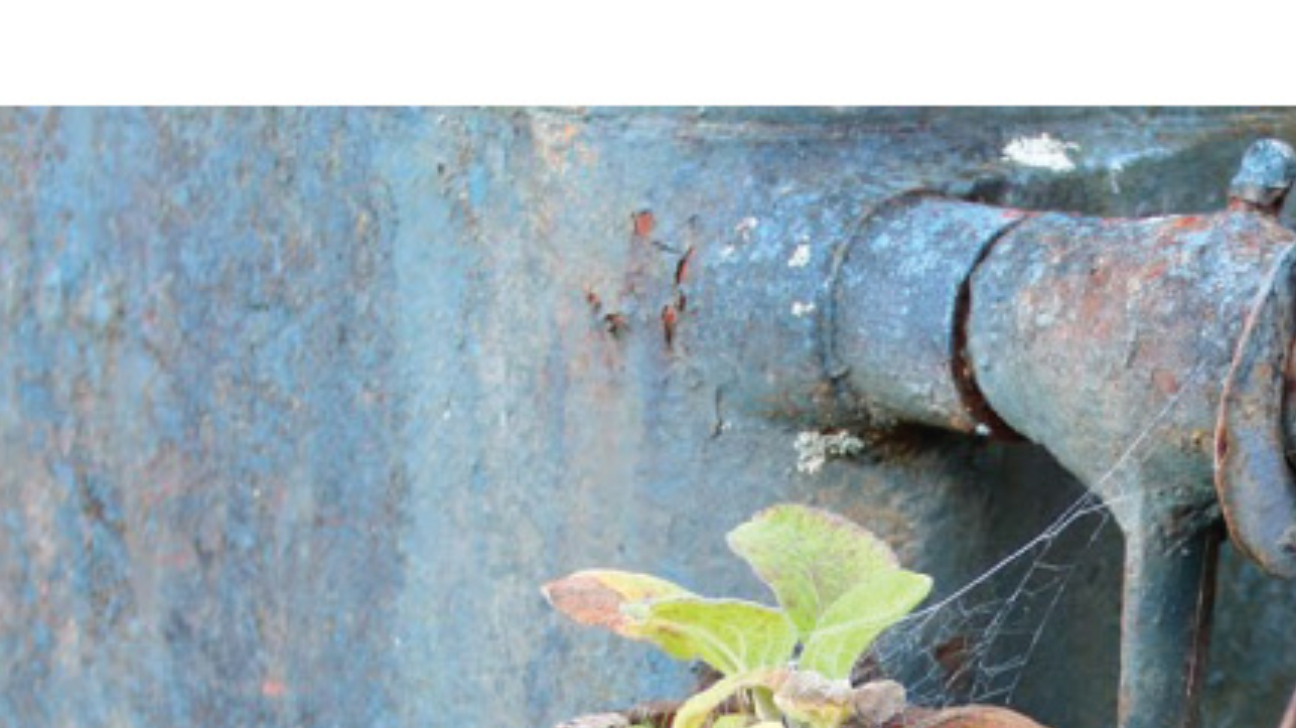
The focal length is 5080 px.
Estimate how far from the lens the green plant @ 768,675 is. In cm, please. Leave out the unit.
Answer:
115.3
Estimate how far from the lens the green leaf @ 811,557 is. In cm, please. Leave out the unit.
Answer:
116.6
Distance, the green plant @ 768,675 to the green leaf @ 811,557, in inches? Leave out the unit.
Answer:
1.3
